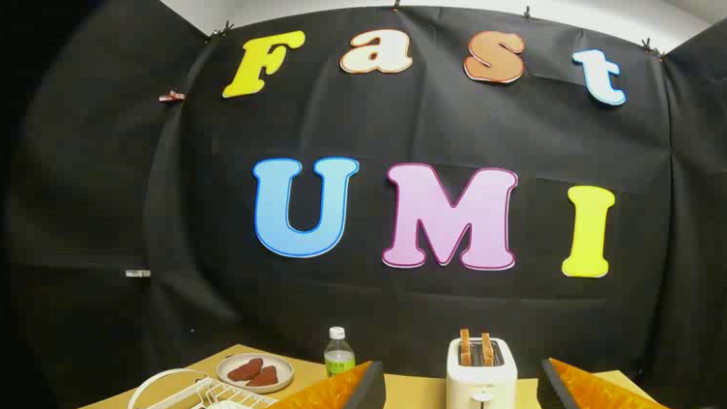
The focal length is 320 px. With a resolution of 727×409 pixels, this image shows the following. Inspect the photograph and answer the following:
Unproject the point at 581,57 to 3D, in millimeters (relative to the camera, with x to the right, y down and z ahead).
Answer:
(671, -618, 782)

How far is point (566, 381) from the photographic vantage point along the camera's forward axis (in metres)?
0.087

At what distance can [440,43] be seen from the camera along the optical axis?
87.5 cm

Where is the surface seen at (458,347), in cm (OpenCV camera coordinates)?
(17.1, 32.1, 54.0)

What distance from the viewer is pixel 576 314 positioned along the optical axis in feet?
2.269

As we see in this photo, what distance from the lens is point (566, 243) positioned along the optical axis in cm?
72.6

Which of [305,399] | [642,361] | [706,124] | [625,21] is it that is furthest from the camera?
[625,21]

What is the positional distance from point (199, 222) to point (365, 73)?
0.743m

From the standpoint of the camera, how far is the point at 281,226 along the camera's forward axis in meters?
0.876

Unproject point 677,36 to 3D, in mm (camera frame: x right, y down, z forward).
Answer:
(1283, -1016, 692)

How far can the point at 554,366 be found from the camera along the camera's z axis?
101mm

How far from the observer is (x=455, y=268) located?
771 mm

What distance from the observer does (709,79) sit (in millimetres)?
492

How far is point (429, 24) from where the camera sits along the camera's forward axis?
891 millimetres

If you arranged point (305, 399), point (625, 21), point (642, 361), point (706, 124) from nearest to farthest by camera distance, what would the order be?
point (305, 399), point (706, 124), point (642, 361), point (625, 21)

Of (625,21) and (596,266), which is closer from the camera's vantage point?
(596,266)

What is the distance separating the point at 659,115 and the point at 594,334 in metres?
0.914

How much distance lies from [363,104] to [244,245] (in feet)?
1.885

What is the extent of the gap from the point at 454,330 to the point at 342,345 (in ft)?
1.164

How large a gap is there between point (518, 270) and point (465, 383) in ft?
1.447

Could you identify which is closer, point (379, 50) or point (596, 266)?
point (596, 266)

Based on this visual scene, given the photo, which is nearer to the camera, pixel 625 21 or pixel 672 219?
pixel 672 219

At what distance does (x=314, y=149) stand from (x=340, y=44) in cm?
43.4
